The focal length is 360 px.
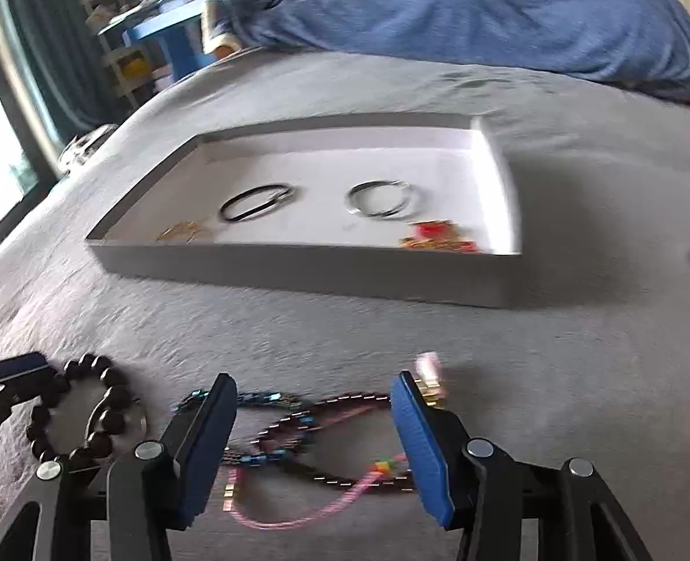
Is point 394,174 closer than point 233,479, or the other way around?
point 233,479

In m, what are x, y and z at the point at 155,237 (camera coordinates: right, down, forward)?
(-0.157, -0.037, 0.263)

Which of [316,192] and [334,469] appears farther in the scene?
[316,192]

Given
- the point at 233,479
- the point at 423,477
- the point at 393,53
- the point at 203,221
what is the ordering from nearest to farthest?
the point at 423,477 → the point at 233,479 → the point at 203,221 → the point at 393,53

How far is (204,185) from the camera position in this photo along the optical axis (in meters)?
0.319

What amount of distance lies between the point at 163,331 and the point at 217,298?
1.58 inches

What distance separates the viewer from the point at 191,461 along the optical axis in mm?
68

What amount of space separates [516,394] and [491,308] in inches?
2.01

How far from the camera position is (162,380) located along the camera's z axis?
0.170m

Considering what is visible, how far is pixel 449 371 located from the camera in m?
0.158

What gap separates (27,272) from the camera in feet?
0.889

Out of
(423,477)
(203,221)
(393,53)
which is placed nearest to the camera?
(423,477)

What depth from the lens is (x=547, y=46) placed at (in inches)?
22.34

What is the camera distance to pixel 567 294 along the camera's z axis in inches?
6.99

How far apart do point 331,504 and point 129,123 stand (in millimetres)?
703

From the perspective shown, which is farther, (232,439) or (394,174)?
(394,174)

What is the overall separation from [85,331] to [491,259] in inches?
10.32

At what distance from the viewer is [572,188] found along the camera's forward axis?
0.834ft

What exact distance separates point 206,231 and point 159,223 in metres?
0.058

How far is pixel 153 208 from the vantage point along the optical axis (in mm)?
287

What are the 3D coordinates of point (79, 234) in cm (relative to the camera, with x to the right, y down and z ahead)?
(-28.5, -5.4, 30.4)

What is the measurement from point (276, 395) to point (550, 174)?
0.953ft

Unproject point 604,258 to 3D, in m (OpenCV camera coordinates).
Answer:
(0.177, -0.016, 0.193)
